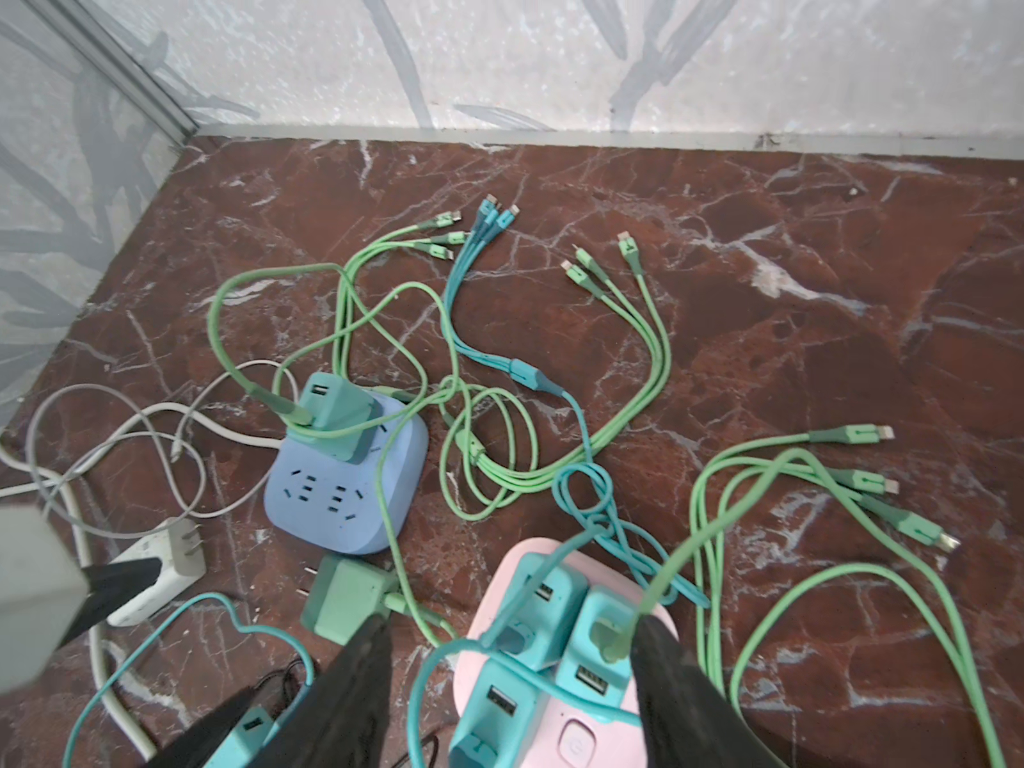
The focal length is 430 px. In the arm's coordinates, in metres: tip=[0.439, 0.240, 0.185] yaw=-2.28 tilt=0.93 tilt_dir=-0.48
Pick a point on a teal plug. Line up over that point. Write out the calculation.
Teal plug: at (536, 633)
Going straight down, the gripper lands at: (570, 617)
Gap right in the picture ≈ -0.014 m
Gap up in the picture ≈ -0.005 m
Picture right, in the arm's axes = (cos(yaw), sin(yaw)) = (cos(-2.28), sin(-2.28)) = (-0.651, -0.759)
Picture up, in the arm's axes = (-sin(yaw), cos(yaw)) = (0.759, -0.651)
Move = gap right × picture right + gap up × picture up = -0.014 × (-0.651, -0.759) + (-0.005) × (0.759, -0.651) = (0.005, 0.014) m
Goal = tip + move = (0.439, 0.240) + (0.005, 0.014) = (0.444, 0.254) m
Length of the move = √(0.005² + 0.014²) = 0.015 m
Already lined up (within 0.02 m)? 0.015 < 0.02, so yes
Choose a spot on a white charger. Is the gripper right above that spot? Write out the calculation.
White charger: at (173, 545)
Going straight down, the gripper lands at: (570, 617)
Gap right in the picture ≈ -0.291 m
Gap up in the picture ≈ 0.041 m
Picture right, in the arm's axes = (cos(yaw), sin(yaw)) = (cos(-2.28), sin(-2.28)) = (-0.651, -0.759)
Picture up, in the arm's axes = (-sin(yaw), cos(yaw)) = (0.759, -0.651)
Move = gap right × picture right + gap up × picture up = -0.291 × (-0.651, -0.759) + 0.041 × (0.759, -0.651) = (0.221, 0.194) m
Goal = tip + move = (0.439, 0.240) + (0.221, 0.194) = (0.660, 0.434) m
Length of the move = √(0.221² + 0.194²) = 0.294 m
Lined up (within 0.02 m)? 0.294 ≥ 0.02, so no
